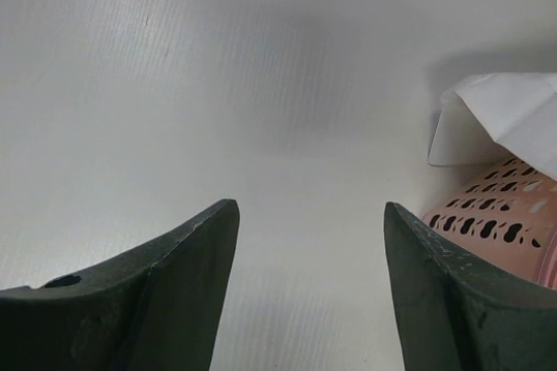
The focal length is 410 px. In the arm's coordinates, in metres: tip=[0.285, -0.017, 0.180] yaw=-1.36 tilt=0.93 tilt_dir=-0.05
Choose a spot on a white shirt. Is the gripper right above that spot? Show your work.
White shirt: pixel (555, 127)
Going straight down, the gripper lands at: (261, 189)
Error right in the image ≈ 0.144 m
Error up in the image ≈ 0.038 m
Image right, in the arm's axes = (cos(yaw), sin(yaw)) = (cos(-1.36), sin(-1.36)) = (0.209, -0.978)
Image up, in the arm's axes = (-sin(yaw), cos(yaw)) = (0.978, 0.209)
Move = error right * image right + error up * image up = 0.144 * (0.209, -0.978) + 0.038 * (0.978, 0.209) = (0.067, -0.133) m
Goal = tip + move = (0.285, -0.017) + (0.067, -0.133) = (0.352, -0.150) m
Distance to move = sqrt(0.067^2 + (-0.133)^2) = 0.149 m
Lined up (within 0.02 m)? 0.149 >= 0.02, so no
